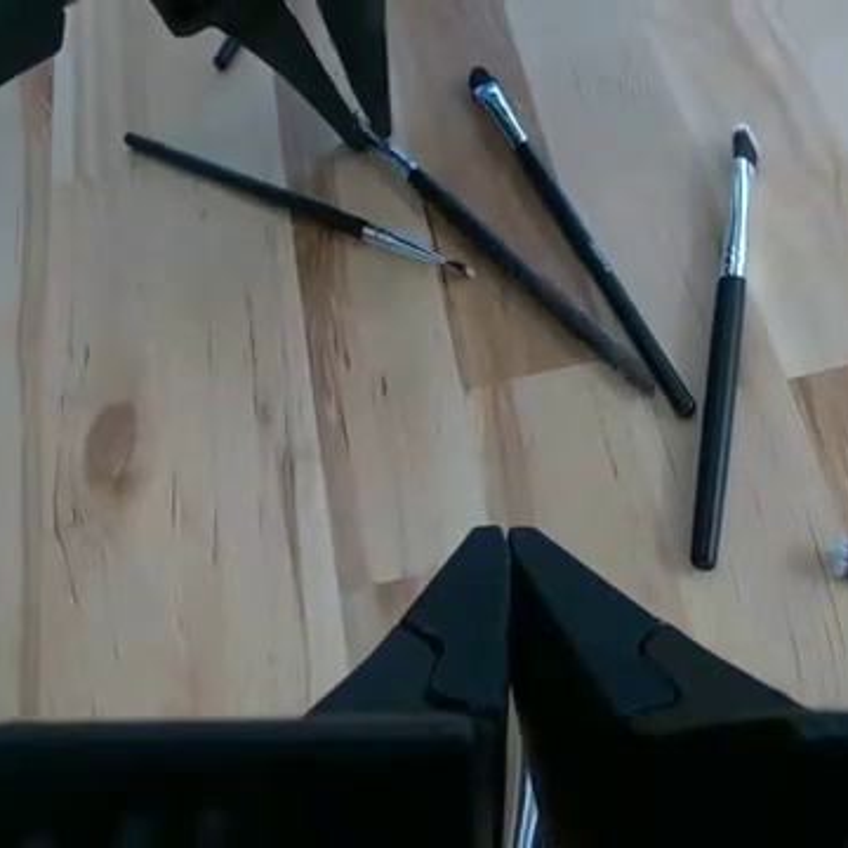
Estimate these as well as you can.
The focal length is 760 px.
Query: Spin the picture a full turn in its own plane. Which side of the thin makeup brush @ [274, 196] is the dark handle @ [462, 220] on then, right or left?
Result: right
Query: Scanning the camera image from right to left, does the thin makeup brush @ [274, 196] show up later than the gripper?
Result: yes
